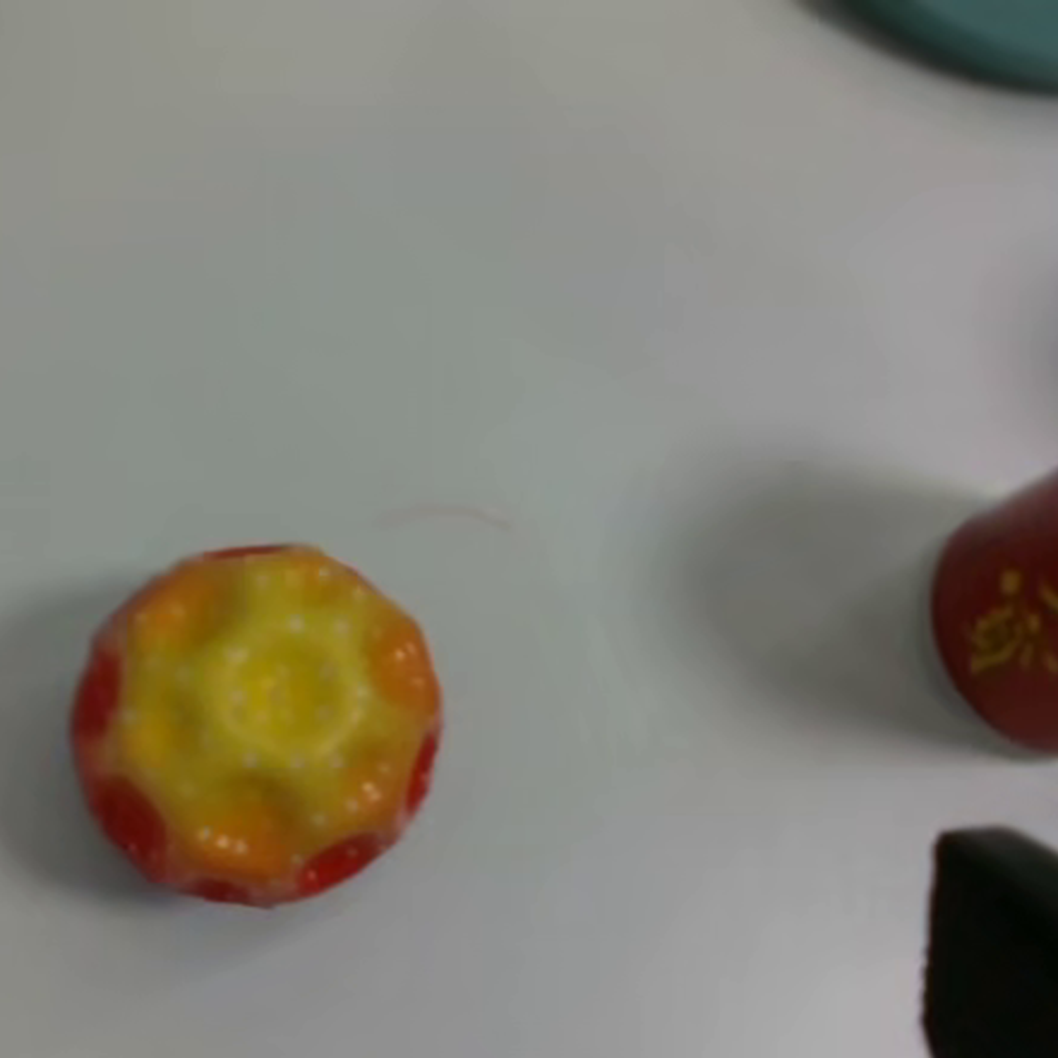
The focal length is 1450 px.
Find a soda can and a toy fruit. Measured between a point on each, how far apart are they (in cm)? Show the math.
Soda can: pixel (1037, 600), depth ~ 30.3 cm
Toy fruit: pixel (257, 718), depth ~ 24.0 cm
Difference across the image ~ 15.7 cm
Depth difference = 30.3 - 24.0 = 6.3 cm
Total distance = sqrt(difference across the image**2 + depth difference**2) = sqrt(15.7**2 + 6.3**2) = 16.9 cm
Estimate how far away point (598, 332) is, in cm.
35.1
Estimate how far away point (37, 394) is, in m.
0.318
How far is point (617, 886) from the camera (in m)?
0.308
